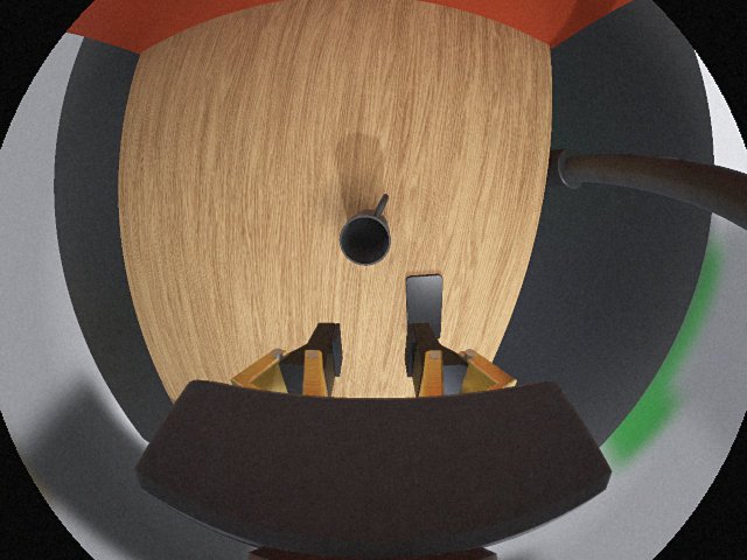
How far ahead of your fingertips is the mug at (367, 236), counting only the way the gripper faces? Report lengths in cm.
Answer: 34.7cm
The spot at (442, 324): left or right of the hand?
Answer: right
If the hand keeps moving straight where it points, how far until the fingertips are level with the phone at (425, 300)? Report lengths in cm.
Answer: 33.4cm
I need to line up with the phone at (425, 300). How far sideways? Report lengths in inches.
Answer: 4.1in to the right
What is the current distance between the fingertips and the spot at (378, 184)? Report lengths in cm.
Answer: 36.2cm
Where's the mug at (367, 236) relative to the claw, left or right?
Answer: left
